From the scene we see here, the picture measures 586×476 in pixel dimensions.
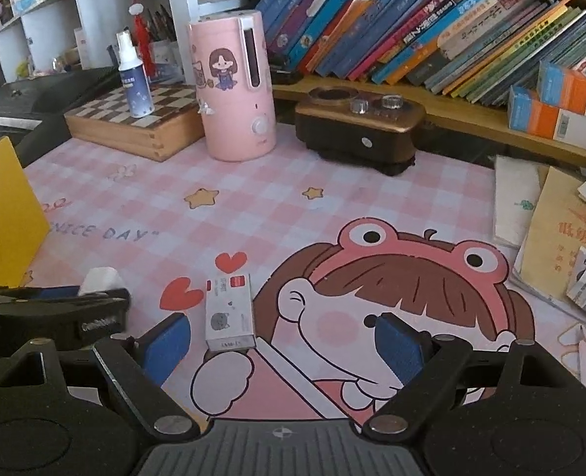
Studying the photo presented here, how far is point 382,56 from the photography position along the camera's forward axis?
44.0cm

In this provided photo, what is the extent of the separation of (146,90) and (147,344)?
0.422 meters

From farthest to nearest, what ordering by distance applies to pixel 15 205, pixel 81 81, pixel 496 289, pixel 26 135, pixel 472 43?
pixel 81 81 → pixel 26 135 → pixel 472 43 → pixel 15 205 → pixel 496 289

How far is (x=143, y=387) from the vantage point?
6.7 cm

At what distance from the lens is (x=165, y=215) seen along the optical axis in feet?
1.127

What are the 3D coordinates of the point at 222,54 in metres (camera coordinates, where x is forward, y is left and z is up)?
(0.329, 0.069, 0.183)

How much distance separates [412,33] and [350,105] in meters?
0.159

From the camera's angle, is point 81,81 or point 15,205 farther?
point 81,81

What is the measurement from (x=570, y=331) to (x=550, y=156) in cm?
22.4

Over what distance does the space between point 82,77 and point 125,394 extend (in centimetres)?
85.5

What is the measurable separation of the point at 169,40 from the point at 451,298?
0.767m

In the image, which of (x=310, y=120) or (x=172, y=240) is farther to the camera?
(x=310, y=120)

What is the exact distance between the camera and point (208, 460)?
0.160 feet

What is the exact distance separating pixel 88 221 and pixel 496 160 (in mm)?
459

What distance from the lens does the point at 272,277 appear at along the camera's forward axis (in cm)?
27.3

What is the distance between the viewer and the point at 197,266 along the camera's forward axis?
0.287 metres

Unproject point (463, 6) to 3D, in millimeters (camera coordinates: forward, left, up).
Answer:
(339, -207, 275)

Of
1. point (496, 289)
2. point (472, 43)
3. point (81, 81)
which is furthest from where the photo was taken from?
point (81, 81)

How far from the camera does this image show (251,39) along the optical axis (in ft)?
1.073

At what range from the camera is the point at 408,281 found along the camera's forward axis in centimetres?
25.8

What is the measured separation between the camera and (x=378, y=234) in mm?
300

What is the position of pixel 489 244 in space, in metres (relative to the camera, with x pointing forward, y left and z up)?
(0.277, -0.165, -0.006)

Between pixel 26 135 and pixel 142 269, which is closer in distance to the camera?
pixel 142 269
